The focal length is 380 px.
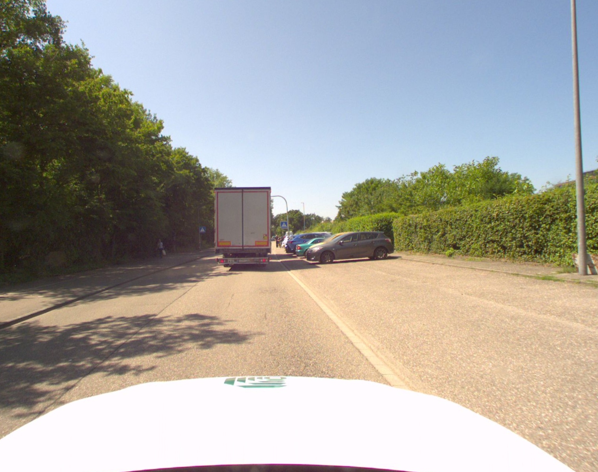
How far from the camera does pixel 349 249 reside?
19352 mm

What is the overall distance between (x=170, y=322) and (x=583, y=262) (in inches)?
372

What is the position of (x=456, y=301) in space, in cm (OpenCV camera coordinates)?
(305, 129, 811)

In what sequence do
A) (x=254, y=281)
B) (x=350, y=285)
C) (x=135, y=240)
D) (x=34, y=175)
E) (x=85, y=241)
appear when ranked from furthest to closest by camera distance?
1. (x=135, y=240)
2. (x=85, y=241)
3. (x=34, y=175)
4. (x=254, y=281)
5. (x=350, y=285)

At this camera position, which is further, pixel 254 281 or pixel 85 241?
pixel 85 241

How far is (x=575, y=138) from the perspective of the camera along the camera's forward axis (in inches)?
390

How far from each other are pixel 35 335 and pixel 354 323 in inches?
225

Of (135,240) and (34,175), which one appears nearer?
(34,175)

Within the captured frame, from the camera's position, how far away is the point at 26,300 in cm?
1028

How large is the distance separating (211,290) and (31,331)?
519 cm

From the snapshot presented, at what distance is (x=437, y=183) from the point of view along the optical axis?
805 inches

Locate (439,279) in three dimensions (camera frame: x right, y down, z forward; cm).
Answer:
(385, 122, 1142)

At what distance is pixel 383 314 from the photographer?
7.28 m

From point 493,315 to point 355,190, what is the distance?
61.2 meters

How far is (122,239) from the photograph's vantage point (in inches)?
1108

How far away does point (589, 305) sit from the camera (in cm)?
711

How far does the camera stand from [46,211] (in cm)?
1471

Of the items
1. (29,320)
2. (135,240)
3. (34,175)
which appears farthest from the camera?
(135,240)

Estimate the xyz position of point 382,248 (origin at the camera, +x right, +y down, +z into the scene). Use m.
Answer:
(3.98, 0.60, 19.77)

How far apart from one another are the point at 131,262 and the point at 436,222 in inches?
818

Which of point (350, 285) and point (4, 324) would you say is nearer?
point (4, 324)

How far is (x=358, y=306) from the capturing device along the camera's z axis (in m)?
8.18

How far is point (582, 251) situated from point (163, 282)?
12.9 metres
